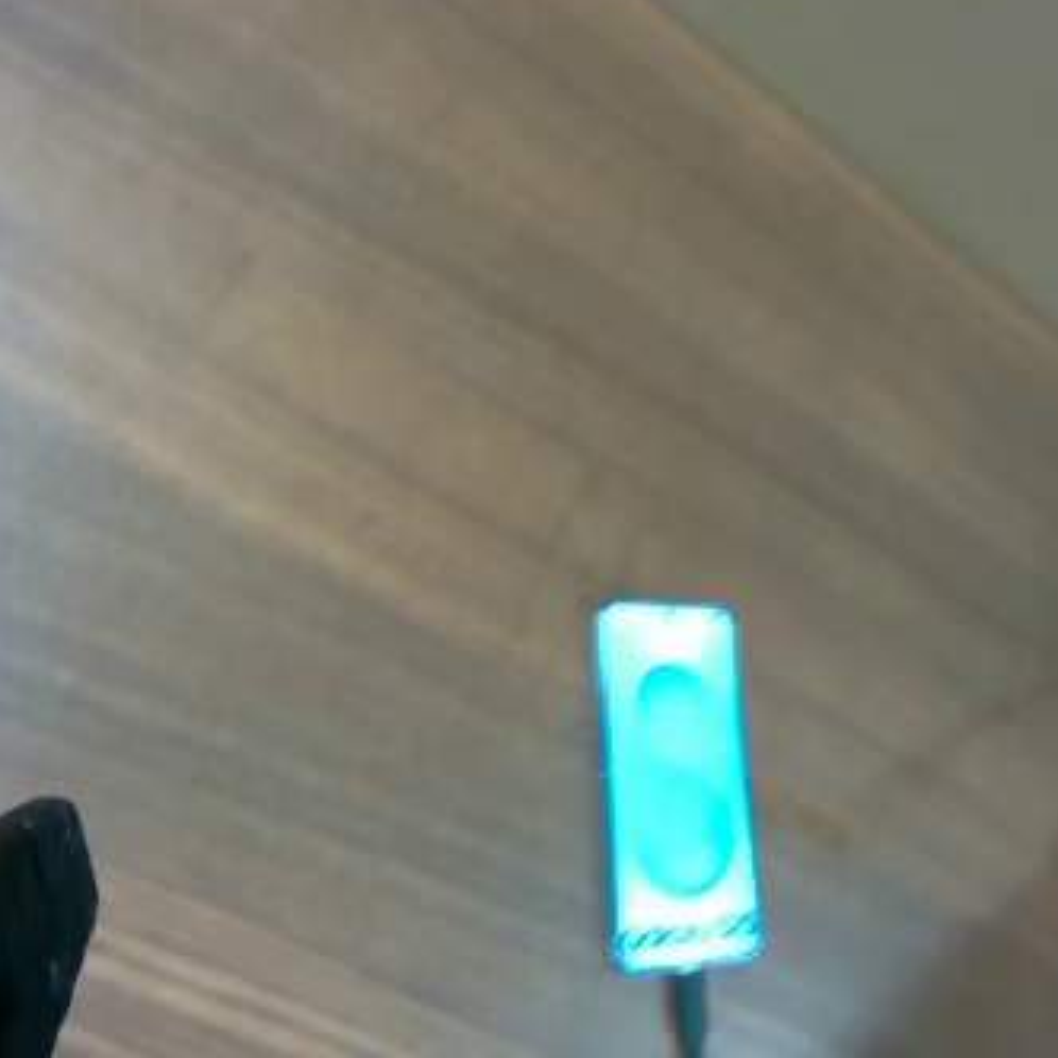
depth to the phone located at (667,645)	44 cm.
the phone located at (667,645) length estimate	14 cm.
